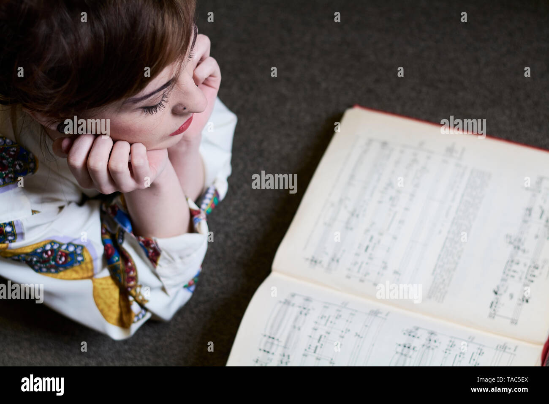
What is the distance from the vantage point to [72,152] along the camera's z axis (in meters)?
0.53

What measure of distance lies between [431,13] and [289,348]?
0.75 m

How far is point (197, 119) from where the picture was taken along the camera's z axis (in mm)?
671

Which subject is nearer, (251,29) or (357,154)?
(357,154)

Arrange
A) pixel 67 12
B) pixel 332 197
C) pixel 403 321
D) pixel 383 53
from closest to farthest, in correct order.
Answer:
pixel 67 12 < pixel 403 321 < pixel 332 197 < pixel 383 53

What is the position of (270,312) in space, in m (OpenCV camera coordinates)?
(0.00, 0.14, 0.68)

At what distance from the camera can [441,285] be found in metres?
0.70

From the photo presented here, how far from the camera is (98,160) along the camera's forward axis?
0.52 m

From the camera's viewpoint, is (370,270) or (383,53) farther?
(383,53)

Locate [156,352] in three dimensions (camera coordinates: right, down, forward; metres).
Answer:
(-0.16, 0.20, 0.72)

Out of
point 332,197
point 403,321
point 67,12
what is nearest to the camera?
point 67,12

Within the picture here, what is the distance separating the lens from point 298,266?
726 mm

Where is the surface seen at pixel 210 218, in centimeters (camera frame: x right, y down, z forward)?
(-10, 3, 83)

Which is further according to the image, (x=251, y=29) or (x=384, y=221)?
(x=251, y=29)

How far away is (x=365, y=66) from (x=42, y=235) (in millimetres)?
650

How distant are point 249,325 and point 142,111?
315 millimetres

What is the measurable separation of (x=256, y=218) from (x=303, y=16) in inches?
19.5

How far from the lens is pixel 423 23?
106cm

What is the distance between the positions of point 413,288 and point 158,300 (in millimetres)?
333

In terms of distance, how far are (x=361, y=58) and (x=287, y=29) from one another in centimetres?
17

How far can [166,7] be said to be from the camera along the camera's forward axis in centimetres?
44

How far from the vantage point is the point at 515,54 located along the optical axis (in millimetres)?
995
